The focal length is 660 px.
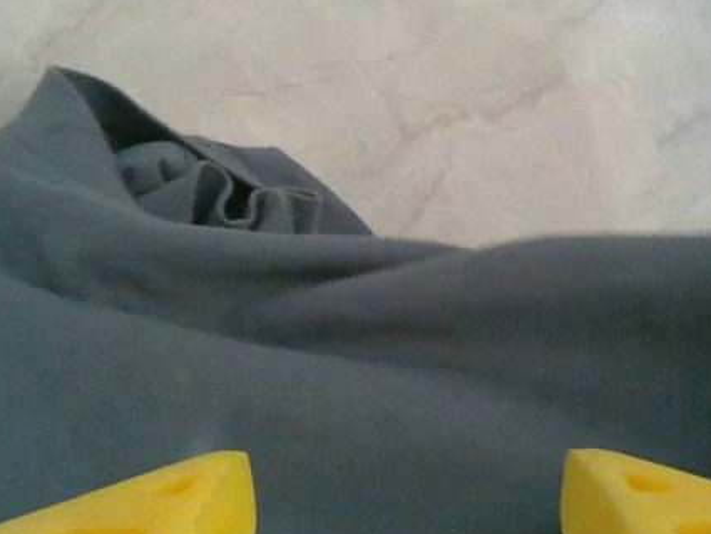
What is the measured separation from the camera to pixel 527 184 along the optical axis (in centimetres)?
39.2

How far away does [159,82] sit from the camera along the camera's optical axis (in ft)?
0.880

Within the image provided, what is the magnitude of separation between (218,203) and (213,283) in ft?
0.128

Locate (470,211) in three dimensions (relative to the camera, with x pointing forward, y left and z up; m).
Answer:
(0.363, -0.065, 0.031)

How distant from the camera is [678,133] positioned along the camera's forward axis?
50.1cm

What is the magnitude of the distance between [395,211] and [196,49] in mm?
121

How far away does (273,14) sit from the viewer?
0.983 feet

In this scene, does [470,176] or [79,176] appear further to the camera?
[470,176]

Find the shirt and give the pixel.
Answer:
(378, 352)

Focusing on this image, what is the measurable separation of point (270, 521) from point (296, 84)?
7.91 inches

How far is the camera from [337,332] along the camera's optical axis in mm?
192

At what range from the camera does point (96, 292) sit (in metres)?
0.194

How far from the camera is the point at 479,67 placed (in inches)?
14.77

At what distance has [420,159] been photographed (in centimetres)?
34.5

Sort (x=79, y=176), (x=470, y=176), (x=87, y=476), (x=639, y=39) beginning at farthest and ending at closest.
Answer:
(x=639, y=39)
(x=470, y=176)
(x=79, y=176)
(x=87, y=476)

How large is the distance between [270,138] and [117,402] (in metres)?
0.153

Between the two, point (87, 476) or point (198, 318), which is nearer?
point (87, 476)

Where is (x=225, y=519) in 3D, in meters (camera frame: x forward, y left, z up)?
(0.083, 0.016, -0.031)
